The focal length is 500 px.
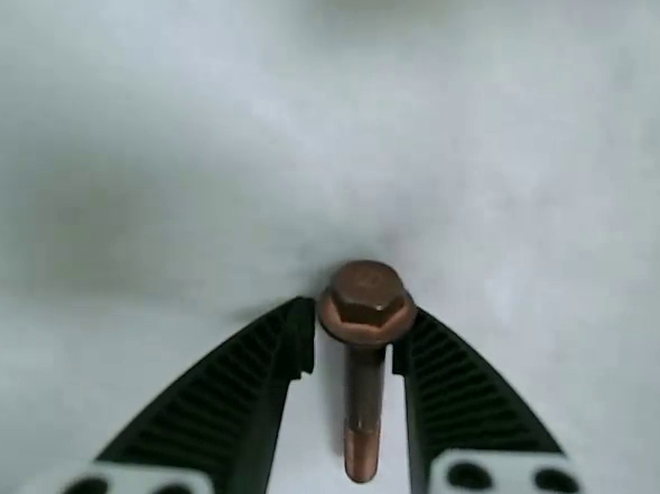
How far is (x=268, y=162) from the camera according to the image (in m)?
0.11

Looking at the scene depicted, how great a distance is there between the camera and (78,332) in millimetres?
135

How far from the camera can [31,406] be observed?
150mm

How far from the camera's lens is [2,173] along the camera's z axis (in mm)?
110

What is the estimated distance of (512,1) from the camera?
9.3cm

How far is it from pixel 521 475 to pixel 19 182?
11.3 centimetres

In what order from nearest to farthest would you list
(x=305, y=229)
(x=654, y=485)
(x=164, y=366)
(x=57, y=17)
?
(x=57, y=17) → (x=305, y=229) → (x=164, y=366) → (x=654, y=485)

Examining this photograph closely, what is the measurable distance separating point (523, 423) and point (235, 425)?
50mm

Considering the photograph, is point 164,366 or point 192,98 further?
point 164,366

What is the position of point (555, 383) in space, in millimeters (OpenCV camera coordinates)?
(66, 40, 148)

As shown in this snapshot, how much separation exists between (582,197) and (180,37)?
9.3 cm

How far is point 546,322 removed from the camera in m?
0.14

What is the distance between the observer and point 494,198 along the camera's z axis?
0.379 feet

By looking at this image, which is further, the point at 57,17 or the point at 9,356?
the point at 9,356

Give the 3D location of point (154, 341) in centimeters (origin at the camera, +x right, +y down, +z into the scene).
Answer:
(-4.7, 2.5, 13.7)

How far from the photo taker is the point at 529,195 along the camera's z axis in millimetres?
115

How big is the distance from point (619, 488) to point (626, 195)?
0.12 m
